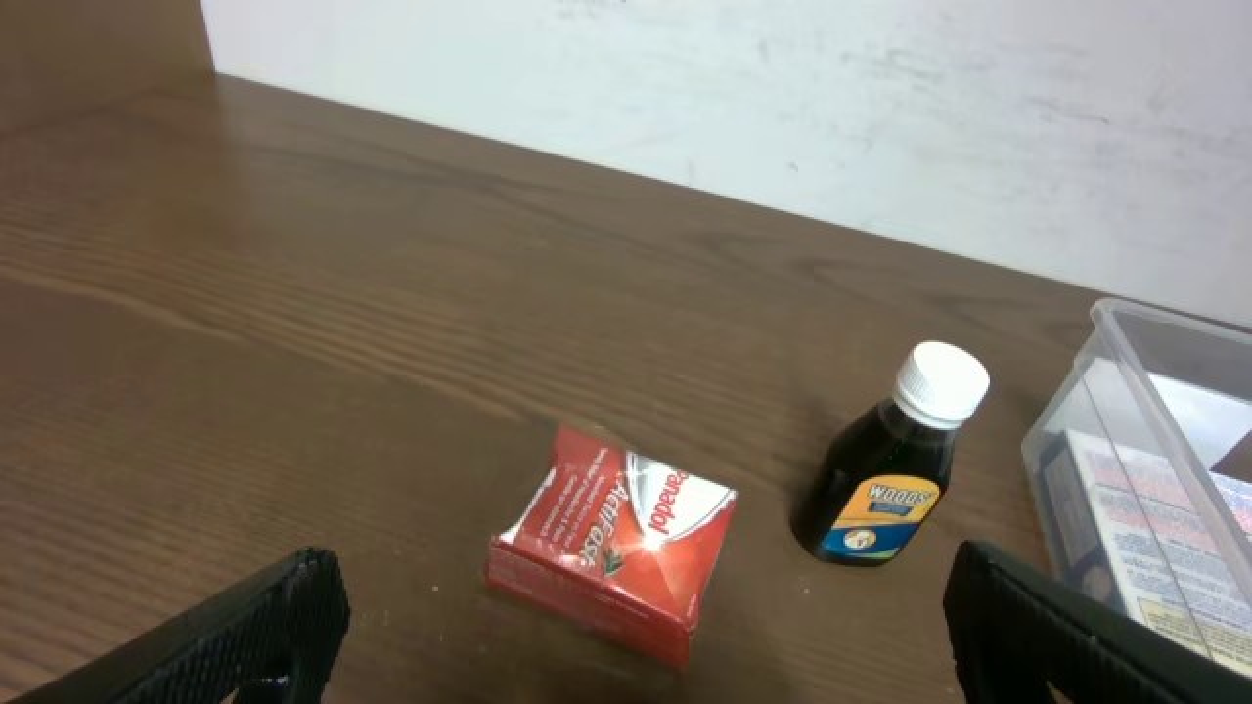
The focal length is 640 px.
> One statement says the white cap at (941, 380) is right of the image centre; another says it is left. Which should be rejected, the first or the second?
the second
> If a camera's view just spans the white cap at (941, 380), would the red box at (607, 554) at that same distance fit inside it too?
no
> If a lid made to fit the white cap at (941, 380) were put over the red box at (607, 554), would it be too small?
yes
